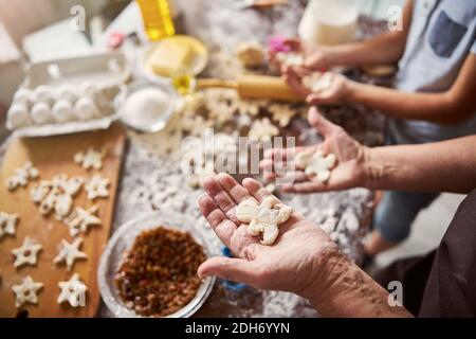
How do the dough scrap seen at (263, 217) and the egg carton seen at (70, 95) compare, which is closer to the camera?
The dough scrap
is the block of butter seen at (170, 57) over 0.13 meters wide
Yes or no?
No
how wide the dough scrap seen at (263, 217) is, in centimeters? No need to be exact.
7 centimeters
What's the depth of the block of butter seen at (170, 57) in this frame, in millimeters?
1090 millimeters
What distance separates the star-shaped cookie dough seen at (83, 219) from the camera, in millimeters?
936 millimeters
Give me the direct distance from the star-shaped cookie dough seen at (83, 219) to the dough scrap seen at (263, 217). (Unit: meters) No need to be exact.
0.35 meters
